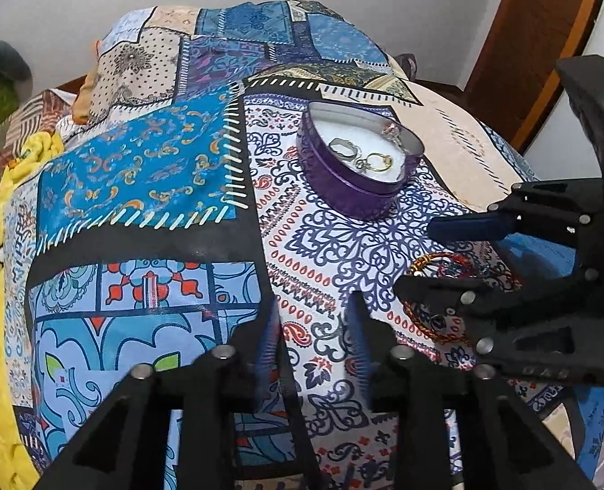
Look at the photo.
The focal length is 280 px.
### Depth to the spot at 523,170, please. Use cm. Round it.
30 cm

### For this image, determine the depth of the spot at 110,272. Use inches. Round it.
5 in

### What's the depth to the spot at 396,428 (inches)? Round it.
4 in

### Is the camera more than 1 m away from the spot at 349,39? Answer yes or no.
no

